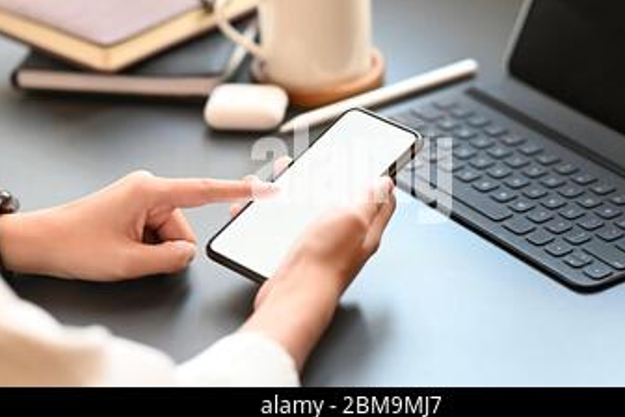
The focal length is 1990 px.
**What's the camera depth reading for the keyboard key at (482, 205)? (Unit: m)**
1.36 m

**What's the camera depth reading for the notebook cover at (153, 69)? (Unit: m)**
1.51 m

**What's the camera depth reading for the white smartphone? (Unit: m)**
1.32 m

**What's the camera depth reading for the white stylus pen? (Unit: m)**
1.49 m

**What's the camera depth reading for the point at (112, 0)? (Unit: m)**
1.56 m

